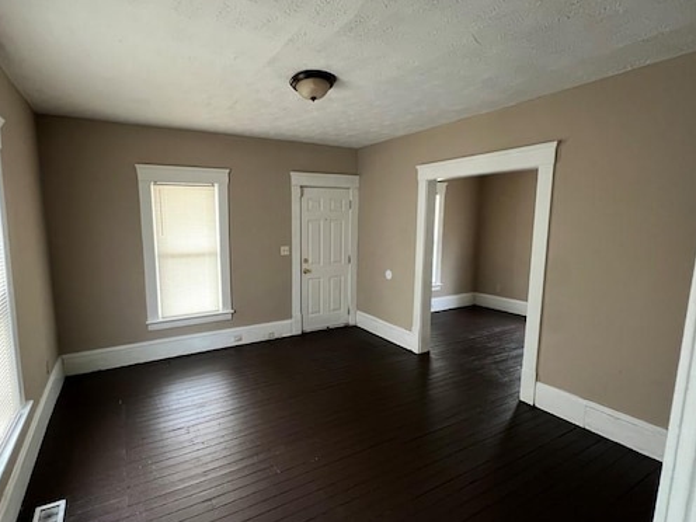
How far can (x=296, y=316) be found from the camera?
4.90 m

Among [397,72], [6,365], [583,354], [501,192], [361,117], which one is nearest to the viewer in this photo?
[6,365]

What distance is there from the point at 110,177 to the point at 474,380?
412cm

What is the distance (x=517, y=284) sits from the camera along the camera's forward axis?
6.44 meters

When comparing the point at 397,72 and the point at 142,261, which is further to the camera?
the point at 142,261

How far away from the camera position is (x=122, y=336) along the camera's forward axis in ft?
12.2

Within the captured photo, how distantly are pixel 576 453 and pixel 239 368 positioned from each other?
2.93 m

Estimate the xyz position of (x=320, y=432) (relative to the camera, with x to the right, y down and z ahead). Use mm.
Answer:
(-218, 1286, 2748)

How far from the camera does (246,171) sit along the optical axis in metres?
4.30

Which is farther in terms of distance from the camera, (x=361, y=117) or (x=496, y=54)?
(x=361, y=117)

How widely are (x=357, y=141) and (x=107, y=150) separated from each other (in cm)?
274

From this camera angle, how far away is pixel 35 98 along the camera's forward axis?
279 centimetres

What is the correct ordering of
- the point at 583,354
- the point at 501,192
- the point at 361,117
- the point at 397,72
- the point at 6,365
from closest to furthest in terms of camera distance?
1. the point at 6,365
2. the point at 397,72
3. the point at 583,354
4. the point at 361,117
5. the point at 501,192

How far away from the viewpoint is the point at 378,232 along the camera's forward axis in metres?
4.90

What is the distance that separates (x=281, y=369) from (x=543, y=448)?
7.69 feet

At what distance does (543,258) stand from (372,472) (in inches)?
82.2

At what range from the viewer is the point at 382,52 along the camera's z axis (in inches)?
87.5

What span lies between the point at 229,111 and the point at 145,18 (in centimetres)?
152

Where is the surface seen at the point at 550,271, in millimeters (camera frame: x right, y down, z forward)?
(1577, 91, 3119)

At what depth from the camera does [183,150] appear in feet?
12.8

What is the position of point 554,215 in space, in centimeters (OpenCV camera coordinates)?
(157, -34, 306)

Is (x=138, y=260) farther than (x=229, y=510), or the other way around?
(x=138, y=260)

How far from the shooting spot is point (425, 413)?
3094 mm
